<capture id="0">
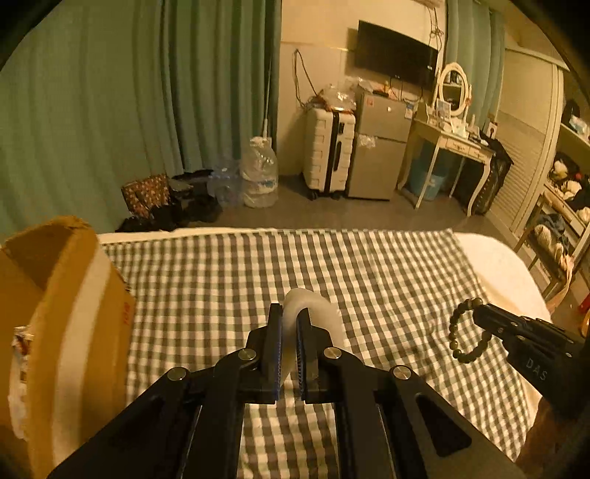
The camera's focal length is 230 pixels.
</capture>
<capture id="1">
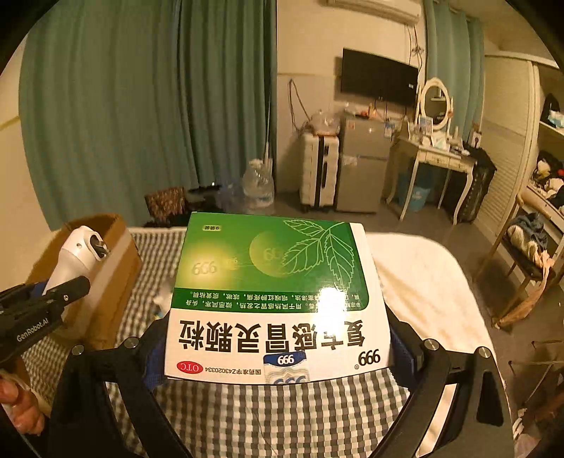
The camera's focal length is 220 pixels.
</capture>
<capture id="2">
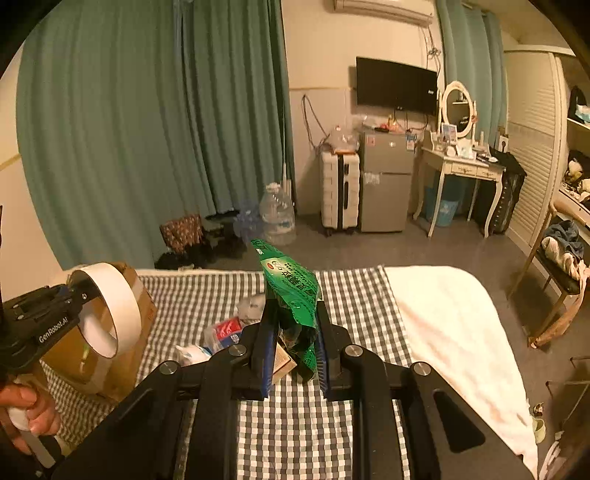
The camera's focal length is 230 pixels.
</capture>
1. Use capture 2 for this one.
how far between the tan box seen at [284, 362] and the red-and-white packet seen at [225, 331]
0.116 metres
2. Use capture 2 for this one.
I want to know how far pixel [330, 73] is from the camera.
The camera is 1.426 metres from pixel [330, 73].
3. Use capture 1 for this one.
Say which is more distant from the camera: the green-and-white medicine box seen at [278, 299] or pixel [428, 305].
Pixel [428, 305], I'd say.
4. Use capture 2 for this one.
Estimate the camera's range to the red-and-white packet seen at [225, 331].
The camera is 0.360 metres from the red-and-white packet seen at [225, 331].
